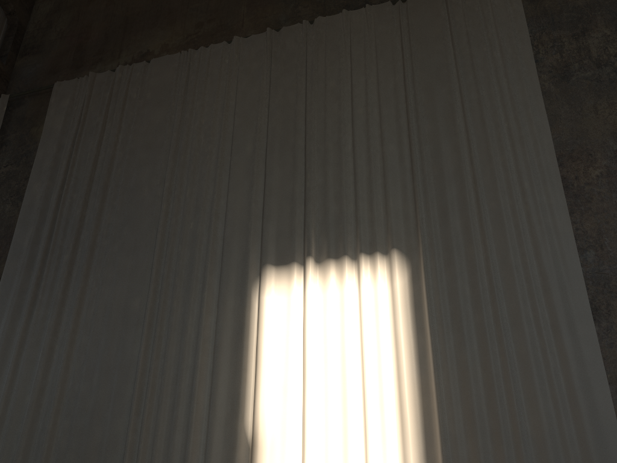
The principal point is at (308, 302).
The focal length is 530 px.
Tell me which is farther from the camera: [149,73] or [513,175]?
[149,73]

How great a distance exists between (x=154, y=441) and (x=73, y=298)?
256 cm

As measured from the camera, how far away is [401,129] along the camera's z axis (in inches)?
271

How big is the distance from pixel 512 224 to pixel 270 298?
291 centimetres

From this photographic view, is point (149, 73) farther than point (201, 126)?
Yes

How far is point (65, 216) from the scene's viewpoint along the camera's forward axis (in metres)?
7.95

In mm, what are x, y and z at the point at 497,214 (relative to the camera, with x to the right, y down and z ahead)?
(2159, -1014, 6051)

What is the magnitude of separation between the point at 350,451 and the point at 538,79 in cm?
525

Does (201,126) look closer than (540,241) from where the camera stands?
No

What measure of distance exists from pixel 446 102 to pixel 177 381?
16.1 feet

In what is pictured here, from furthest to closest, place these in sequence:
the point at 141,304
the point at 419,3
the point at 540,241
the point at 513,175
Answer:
the point at 419,3, the point at 141,304, the point at 513,175, the point at 540,241

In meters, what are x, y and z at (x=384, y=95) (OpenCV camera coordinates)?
(1.02, -2.81, 7.17)

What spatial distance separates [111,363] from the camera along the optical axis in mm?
6693

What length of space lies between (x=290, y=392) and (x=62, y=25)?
912 cm

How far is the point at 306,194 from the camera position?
22.4 feet

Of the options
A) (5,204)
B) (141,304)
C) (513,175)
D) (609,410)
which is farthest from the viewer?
(5,204)

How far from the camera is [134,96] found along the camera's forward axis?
28.3 feet

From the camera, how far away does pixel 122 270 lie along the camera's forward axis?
23.7 feet

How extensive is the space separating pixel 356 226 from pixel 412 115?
1.75 meters

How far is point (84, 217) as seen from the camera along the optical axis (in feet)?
25.9

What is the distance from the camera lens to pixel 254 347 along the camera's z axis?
6290 millimetres

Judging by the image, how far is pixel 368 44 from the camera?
7.68 meters

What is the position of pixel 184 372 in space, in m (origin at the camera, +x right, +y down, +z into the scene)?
(-1.49, 0.82, 6.32)
